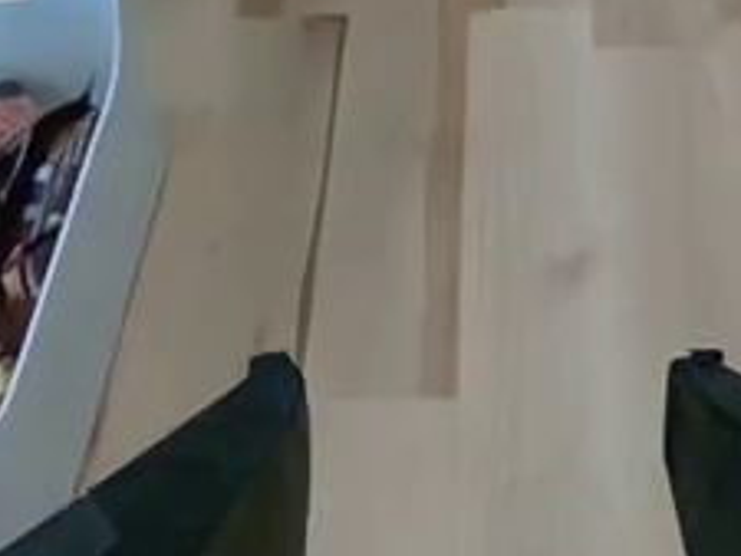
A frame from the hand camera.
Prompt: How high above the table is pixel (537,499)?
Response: Approximately 0.0 centimetres

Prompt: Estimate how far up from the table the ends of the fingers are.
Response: Approximately 16.5 centimetres

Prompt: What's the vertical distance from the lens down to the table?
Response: Approximately 26.4 centimetres

